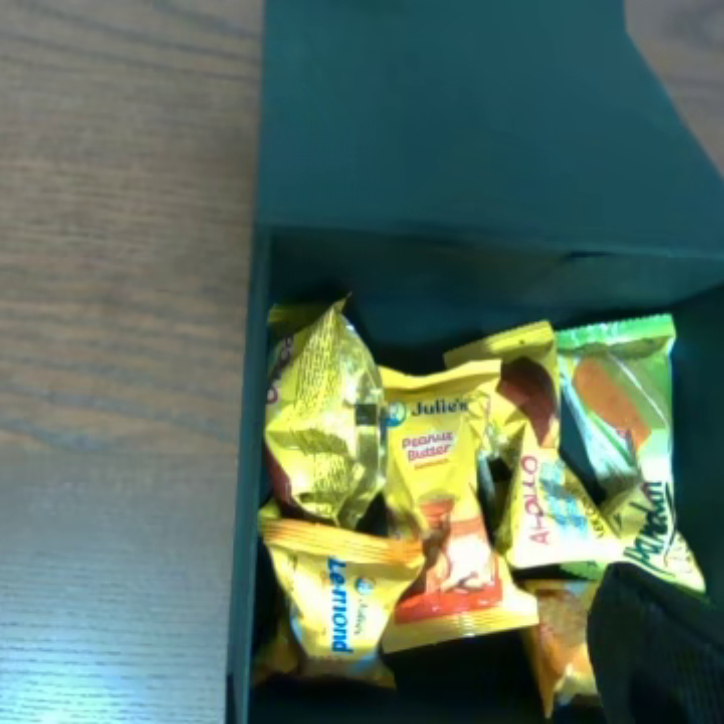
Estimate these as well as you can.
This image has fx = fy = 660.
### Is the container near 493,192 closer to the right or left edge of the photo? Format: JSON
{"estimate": "right"}

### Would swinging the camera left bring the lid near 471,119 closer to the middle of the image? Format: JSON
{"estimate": "no"}

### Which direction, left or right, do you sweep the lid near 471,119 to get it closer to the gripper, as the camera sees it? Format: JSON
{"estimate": "left"}

